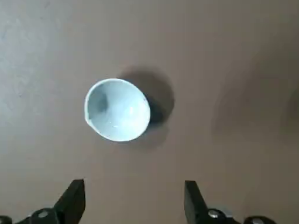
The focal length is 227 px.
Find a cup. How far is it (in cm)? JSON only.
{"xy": [117, 110], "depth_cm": 24.1}
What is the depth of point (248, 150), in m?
0.24
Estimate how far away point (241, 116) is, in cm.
22.7
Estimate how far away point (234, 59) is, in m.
0.21
